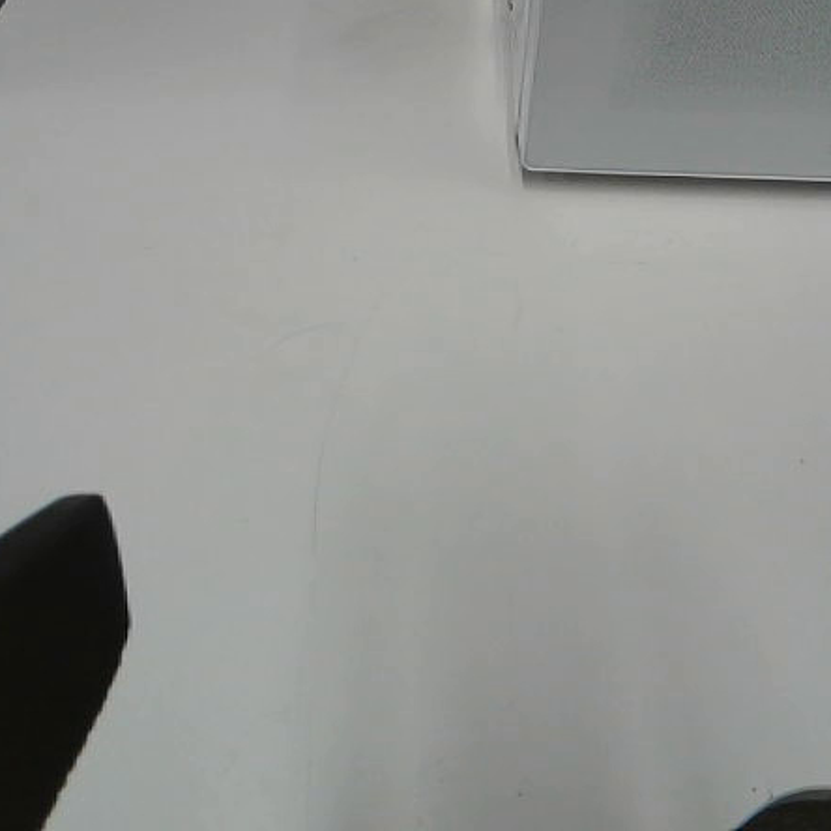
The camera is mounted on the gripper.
**the move, not forward, that aims the claw at the microwave near column 807, row 55 in m?**
Right: 0.171 metres, then up: 0.040 metres.

**0.2 metres forward along the gripper axis — would that still leave it short of the microwave near column 807, row 55?**
Yep.

